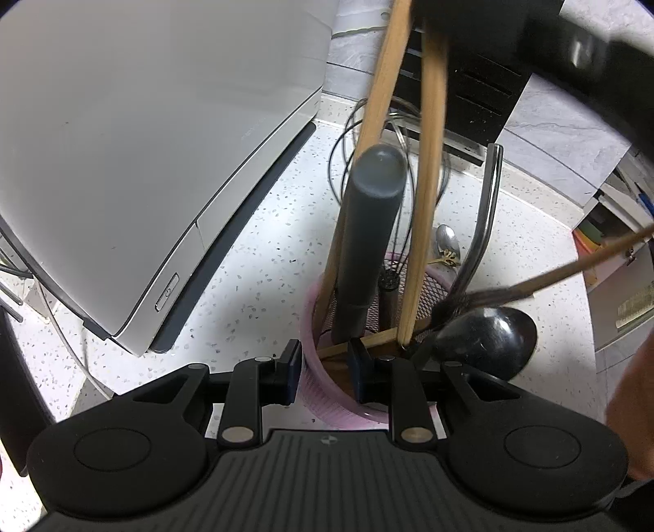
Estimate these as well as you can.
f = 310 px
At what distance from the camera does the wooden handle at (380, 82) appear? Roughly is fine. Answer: 7 cm
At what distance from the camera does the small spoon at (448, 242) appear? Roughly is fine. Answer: 29 cm
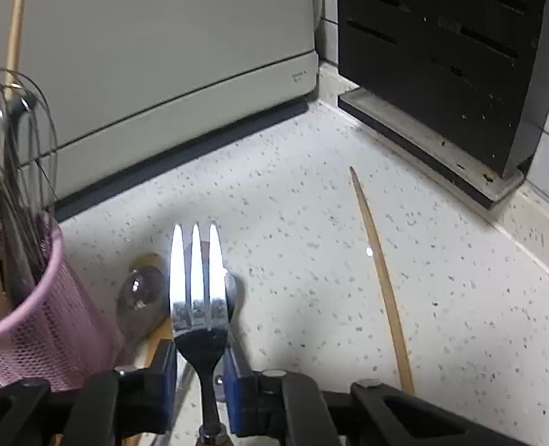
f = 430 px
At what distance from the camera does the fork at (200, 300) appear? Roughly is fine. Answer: 14 cm
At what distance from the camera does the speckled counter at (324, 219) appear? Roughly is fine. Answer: 33 cm
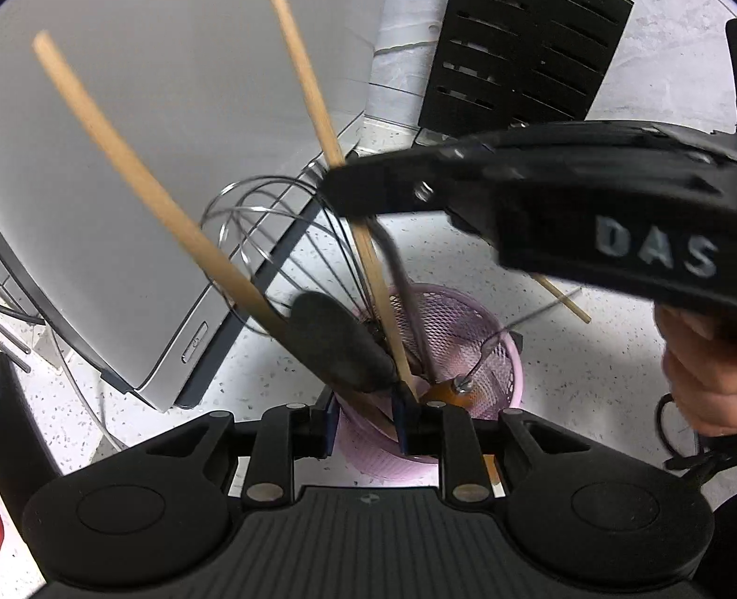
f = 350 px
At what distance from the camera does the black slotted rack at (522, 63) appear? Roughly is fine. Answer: 25 cm
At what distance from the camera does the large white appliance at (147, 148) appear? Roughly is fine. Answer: 10 cm
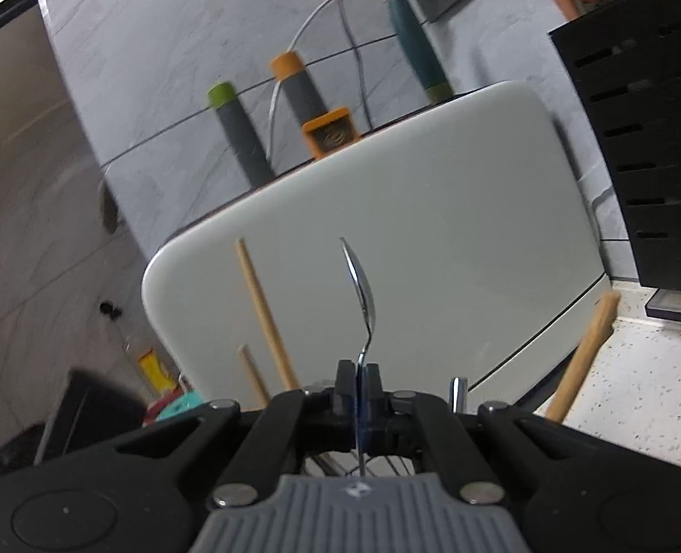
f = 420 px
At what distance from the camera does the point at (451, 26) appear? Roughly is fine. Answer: 39 cm
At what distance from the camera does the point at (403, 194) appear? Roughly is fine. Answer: 29 cm
